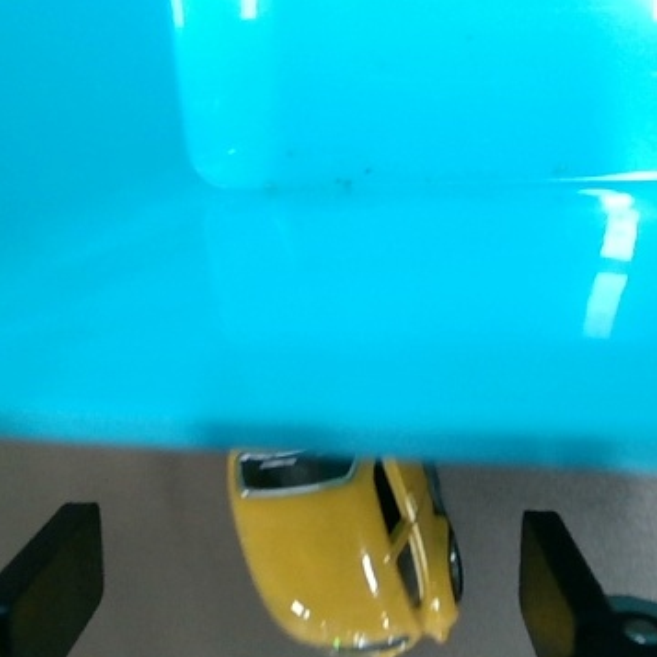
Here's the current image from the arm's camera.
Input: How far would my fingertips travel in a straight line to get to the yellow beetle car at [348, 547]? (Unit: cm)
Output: 1.1 cm.
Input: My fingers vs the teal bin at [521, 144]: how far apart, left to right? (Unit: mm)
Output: Maybe 47 mm right.
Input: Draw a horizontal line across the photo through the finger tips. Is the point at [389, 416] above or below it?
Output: In the photo, the point at [389, 416] is above the finger tips.
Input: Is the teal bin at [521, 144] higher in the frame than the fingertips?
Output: Yes.
